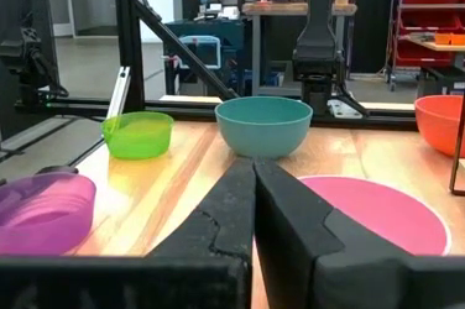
1. Along the gripper's pointing direction, how far is the fingertip plane from the pink bowl at (36, 211)?
(a) 155mm
(b) 84mm
(c) 285mm
(d) 526mm
(c) 285mm
2. Determine the left-right offset of the pink bowl at (36, 211) from the fingertips.
(a) left by 209mm
(b) right by 209mm
(a) left by 209mm
3. The pink bowl at (36, 211): how far above or below the gripper axis, as the wrist camera sees it?
(a) down by 217mm
(b) up by 217mm
(a) down by 217mm
